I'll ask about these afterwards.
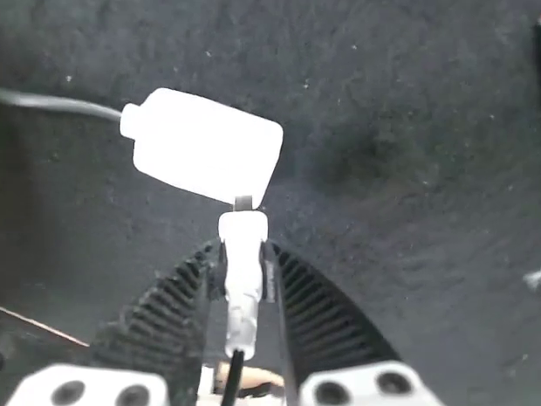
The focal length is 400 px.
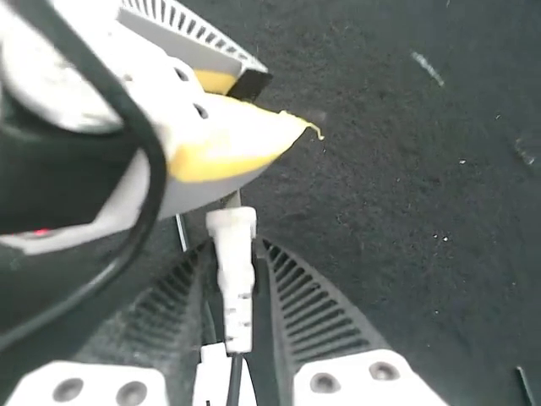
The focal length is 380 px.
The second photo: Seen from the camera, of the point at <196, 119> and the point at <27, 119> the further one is the point at <196, 119>.
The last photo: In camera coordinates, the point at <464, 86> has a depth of 29 centimeters.
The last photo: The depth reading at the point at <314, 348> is 8 centimeters.
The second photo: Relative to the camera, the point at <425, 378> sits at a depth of 20 centimeters.
